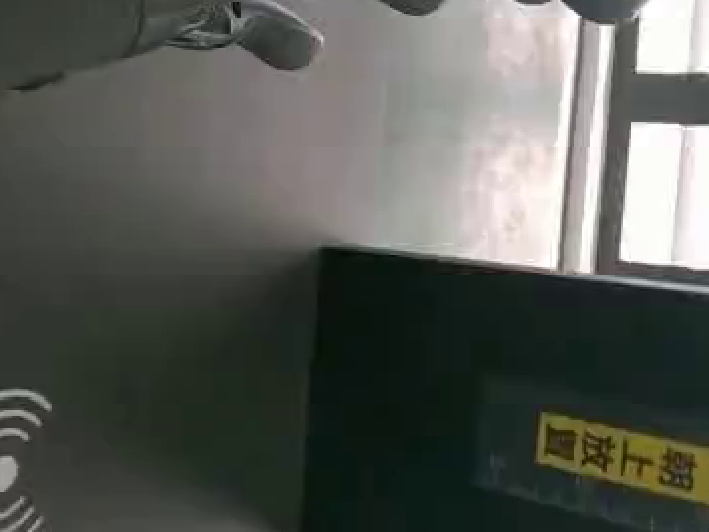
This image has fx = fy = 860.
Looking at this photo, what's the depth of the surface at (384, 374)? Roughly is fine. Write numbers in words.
four hundred twenty-two millimetres

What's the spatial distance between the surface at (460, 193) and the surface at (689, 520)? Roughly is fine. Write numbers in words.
three hundred twenty-three millimetres

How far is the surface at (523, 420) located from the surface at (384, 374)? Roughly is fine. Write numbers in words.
seventy-five millimetres

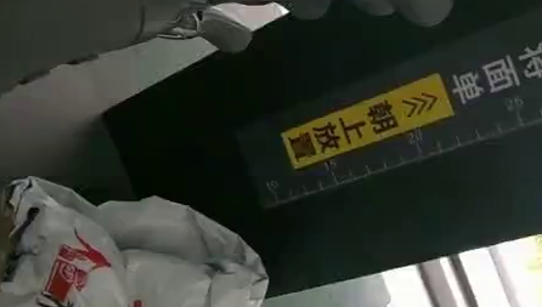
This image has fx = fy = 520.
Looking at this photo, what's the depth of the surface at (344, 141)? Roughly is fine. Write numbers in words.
two hundred eighty-one millimetres

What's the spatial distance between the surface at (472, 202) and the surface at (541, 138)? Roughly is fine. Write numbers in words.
forty-five millimetres

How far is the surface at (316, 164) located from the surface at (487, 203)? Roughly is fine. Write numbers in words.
ninety-four millimetres

